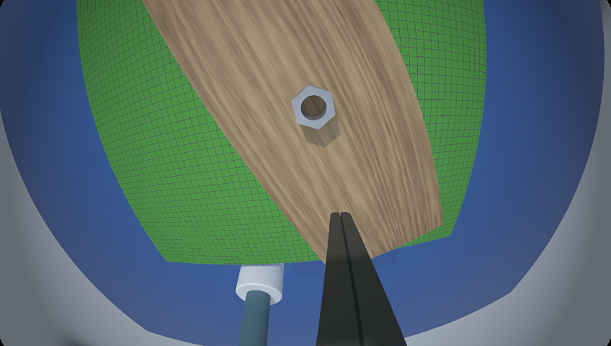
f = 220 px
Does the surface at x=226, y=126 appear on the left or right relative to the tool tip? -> left
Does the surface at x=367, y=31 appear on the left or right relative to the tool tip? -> right
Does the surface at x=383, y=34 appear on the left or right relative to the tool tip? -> right
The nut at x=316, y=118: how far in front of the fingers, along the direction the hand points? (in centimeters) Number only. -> 12.0
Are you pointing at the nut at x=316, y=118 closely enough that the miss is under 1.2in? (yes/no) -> yes
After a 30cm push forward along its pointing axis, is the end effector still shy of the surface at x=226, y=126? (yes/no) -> no
